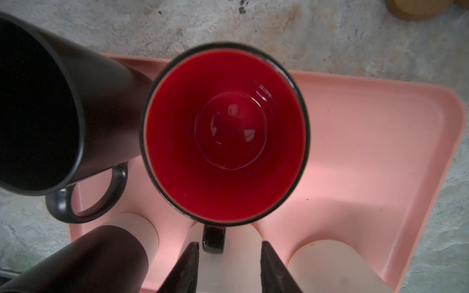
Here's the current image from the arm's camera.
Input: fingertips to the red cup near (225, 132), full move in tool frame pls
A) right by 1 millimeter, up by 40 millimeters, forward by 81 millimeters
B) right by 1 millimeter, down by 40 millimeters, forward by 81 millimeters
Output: A
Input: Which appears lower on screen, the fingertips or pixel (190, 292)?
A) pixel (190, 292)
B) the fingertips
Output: A
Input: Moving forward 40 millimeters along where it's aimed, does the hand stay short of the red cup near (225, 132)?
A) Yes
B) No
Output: A
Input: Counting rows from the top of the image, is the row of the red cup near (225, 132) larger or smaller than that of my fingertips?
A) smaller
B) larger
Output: A
